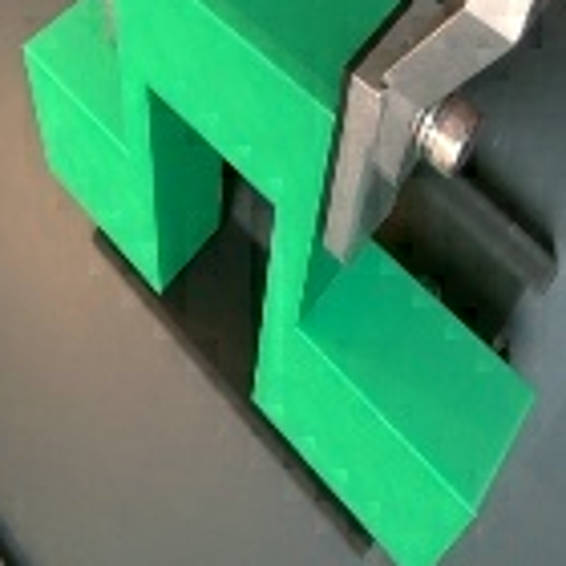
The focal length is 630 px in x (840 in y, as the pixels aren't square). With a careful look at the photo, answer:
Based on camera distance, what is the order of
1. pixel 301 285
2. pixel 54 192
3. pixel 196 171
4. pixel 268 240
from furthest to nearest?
pixel 54 192, pixel 268 240, pixel 196 171, pixel 301 285

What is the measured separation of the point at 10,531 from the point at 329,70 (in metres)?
0.260

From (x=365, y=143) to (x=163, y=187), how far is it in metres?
0.089

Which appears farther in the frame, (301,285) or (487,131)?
(487,131)

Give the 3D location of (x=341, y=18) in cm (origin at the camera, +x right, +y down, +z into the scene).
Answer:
(1.2, -4.1, 12.9)

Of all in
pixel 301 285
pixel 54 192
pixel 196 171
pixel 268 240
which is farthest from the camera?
pixel 54 192

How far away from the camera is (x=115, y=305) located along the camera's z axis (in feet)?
0.864

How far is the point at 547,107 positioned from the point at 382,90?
116mm

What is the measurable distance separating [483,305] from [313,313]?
6.9 centimetres

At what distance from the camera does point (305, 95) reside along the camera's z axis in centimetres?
11.9

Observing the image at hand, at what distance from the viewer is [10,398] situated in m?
0.292

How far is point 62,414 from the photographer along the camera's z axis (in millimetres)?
280

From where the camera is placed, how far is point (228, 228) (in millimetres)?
230

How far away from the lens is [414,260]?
0.698ft

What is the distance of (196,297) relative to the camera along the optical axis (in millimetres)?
216

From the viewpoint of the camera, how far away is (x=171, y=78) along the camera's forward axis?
0.479 feet

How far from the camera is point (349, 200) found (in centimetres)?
12.1

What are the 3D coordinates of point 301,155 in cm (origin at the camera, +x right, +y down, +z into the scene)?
(0.3, -1.9, 12.8)

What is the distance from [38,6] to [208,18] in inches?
6.67

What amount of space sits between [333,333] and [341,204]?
43 mm

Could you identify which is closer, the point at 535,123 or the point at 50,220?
the point at 535,123

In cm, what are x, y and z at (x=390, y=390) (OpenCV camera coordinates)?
(2.5, 1.9, 15.7)
